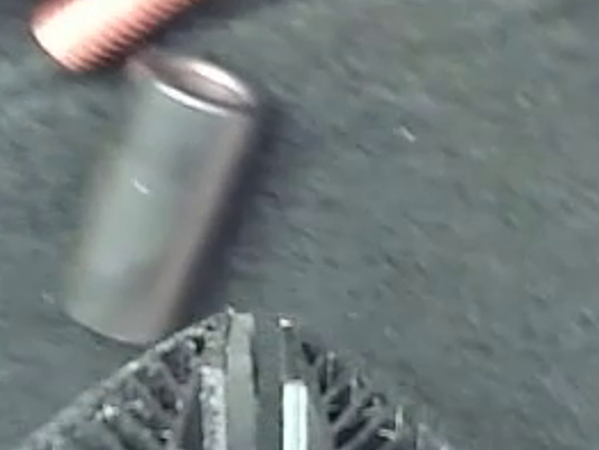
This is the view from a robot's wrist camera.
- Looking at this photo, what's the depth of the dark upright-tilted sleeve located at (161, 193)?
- The dark upright-tilted sleeve located at (161, 193) sits about 139mm away.
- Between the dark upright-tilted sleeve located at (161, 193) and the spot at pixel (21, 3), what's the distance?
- Somewhere around 33mm.
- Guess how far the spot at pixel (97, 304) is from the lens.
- 149mm from the camera.
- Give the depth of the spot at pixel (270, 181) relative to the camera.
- Depth: 149mm.
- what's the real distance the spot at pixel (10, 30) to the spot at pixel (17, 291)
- About 42mm.
